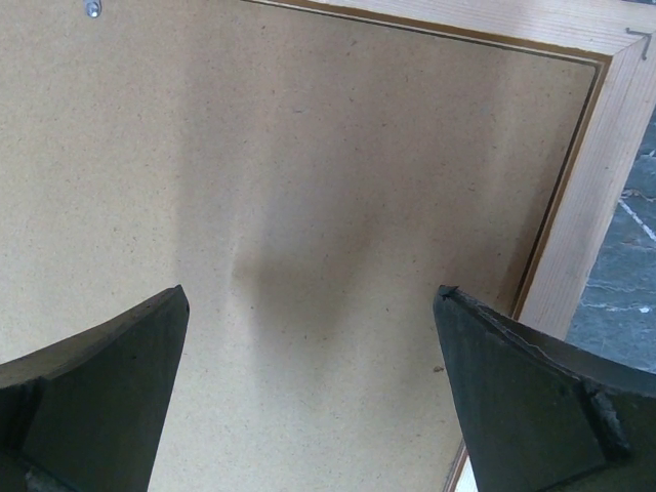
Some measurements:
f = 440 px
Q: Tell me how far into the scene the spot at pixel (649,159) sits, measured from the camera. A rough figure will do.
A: roughly 146mm
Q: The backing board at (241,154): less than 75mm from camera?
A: nope
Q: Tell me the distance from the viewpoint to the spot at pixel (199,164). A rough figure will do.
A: roughly 172mm
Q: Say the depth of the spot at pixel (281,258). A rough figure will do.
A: roughly 169mm
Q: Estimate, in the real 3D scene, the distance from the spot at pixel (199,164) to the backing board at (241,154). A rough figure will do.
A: roughly 18mm
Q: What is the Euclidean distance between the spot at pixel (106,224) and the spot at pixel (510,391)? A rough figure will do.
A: roughly 167mm
